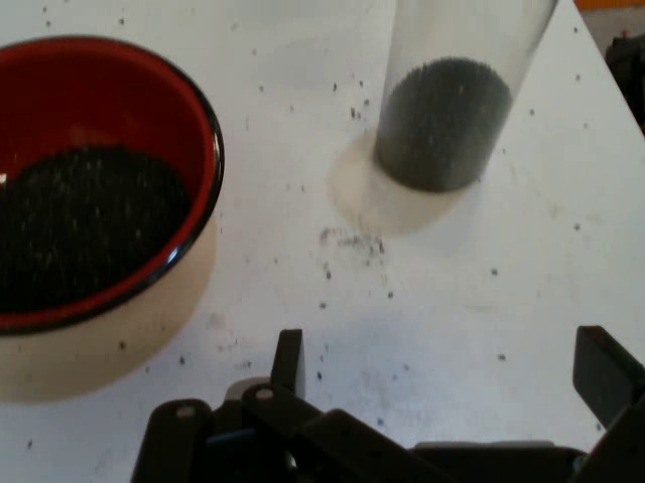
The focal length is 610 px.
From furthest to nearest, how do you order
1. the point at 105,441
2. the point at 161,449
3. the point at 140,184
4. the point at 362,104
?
the point at 362,104 > the point at 140,184 > the point at 105,441 > the point at 161,449

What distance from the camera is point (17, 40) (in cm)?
39.0

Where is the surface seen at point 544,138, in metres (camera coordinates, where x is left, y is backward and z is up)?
(-0.128, -0.355, 0.060)

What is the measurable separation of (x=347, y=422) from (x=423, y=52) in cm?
18.8

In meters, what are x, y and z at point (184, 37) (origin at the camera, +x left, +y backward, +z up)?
(0.088, -0.392, 0.131)

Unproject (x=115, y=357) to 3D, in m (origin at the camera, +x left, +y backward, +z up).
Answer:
(0.098, -0.291, -0.055)

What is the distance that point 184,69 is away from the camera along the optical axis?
14.93 inches

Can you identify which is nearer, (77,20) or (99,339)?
(99,339)

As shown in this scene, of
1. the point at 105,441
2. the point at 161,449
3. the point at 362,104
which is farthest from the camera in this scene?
the point at 362,104

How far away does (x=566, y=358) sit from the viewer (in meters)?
0.291

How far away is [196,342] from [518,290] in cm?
16.2

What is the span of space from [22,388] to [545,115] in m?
0.316

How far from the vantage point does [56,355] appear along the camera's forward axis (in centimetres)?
29.1

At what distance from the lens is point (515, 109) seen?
0.365 metres

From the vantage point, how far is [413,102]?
28.5cm

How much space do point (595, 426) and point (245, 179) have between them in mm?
213

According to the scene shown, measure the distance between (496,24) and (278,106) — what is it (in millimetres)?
161

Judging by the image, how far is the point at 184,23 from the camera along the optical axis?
39.8 centimetres

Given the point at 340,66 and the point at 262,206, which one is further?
the point at 340,66

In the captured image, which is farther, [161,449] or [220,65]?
[220,65]

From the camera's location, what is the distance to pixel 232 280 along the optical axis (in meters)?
0.310

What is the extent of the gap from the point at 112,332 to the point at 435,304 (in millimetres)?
159

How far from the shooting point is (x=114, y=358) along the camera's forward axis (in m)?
0.291
